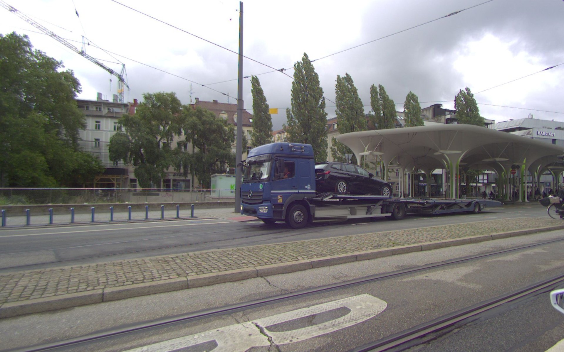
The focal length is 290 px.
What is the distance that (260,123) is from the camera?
5976 cm

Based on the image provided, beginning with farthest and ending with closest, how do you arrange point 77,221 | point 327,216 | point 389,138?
point 389,138 → point 77,221 → point 327,216

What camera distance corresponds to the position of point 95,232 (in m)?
8.83

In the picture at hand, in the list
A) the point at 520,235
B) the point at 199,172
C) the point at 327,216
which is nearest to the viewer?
the point at 520,235

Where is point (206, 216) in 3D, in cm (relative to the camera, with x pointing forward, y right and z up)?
(1395, -372, -179)

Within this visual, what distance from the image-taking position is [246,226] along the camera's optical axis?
10.2 m

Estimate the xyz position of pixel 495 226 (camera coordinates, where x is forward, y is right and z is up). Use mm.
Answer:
(9193, 6704, -1494)

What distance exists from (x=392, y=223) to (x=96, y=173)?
58.5 m

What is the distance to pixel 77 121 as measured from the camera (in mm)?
45947

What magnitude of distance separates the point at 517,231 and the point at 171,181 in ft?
198

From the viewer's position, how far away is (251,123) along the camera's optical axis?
189ft

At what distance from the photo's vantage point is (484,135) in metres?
27.4

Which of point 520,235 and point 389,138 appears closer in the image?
point 520,235

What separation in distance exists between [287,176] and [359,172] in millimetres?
3662

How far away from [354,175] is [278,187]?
381 cm

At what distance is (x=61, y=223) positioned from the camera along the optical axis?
451 inches

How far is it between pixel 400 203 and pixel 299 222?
20.5 ft

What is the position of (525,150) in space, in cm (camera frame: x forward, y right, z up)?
(3797, 3166, 349)

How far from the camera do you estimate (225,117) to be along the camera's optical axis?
55.1 m

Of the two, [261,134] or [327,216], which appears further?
[261,134]

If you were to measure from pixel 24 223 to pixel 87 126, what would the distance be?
54904 millimetres

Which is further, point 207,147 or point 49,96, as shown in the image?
point 207,147

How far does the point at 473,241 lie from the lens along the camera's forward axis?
745cm
